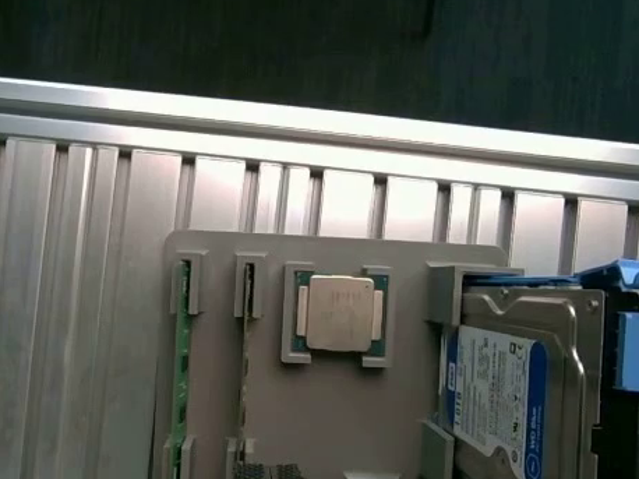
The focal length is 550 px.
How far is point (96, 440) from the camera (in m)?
0.334
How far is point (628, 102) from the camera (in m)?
1.215
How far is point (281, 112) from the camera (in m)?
0.341
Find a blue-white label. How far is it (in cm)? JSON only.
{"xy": [495, 386], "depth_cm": 25.3}
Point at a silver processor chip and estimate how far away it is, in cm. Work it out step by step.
Location: (341, 300)
Endpoints: (338, 351), (341, 277)
Span in pixels = sqrt((341 - 338)**2 + (351 - 277)**2) = 74 px
Real span ~ 4.3 cm
Depth = focal length * real span / span in pixels = 550 * 4.3 / 74 = 32.0 cm
